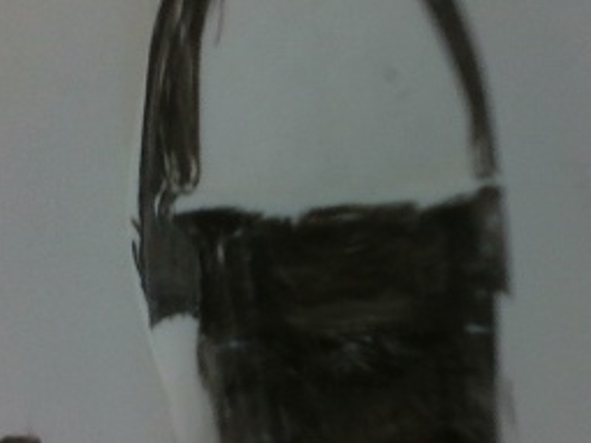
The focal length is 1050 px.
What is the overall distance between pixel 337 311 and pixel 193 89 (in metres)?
0.034

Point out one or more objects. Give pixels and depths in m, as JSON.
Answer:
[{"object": "shoe", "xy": [323, 212], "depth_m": 0.129}]

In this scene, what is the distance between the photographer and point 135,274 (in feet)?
0.585

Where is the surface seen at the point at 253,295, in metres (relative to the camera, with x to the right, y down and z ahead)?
(-0.005, 0.009, 0.126)

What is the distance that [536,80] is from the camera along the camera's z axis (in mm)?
179

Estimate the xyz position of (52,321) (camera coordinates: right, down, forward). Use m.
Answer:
(-0.041, 0.017, 0.179)

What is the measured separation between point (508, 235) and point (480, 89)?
0.026 meters

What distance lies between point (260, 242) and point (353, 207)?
0.48 inches

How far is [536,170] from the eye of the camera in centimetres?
18.1

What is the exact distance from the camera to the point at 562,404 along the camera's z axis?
18.4 centimetres

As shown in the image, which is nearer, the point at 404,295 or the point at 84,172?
the point at 404,295

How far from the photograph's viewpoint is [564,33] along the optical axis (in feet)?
0.586

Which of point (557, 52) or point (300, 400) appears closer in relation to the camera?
point (300, 400)

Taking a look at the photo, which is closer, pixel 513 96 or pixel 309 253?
pixel 309 253

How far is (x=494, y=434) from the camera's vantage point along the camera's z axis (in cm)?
18.5

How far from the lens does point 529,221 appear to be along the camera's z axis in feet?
0.596

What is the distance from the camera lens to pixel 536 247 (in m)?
0.182

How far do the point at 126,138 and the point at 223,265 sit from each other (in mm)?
57
